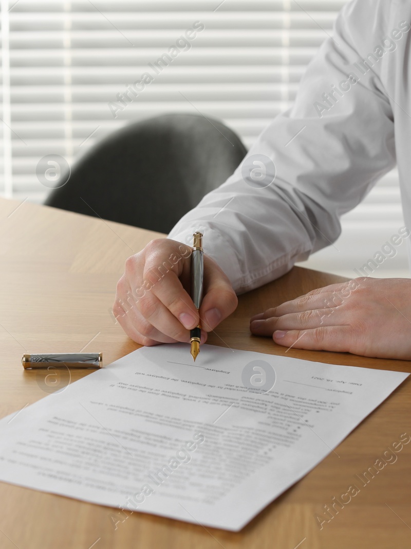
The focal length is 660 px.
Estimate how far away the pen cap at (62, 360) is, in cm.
73.4
